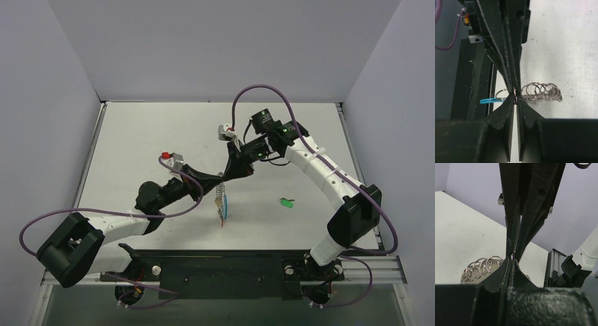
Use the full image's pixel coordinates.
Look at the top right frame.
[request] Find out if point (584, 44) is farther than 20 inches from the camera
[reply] No.
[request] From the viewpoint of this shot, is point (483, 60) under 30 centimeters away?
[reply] No.
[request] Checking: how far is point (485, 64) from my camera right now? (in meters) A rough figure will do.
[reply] 0.45 meters.
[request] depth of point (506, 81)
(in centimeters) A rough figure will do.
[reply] 14 centimeters.
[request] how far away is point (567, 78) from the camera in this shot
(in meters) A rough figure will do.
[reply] 0.35 meters.
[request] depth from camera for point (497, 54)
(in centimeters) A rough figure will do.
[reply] 17 centimeters.
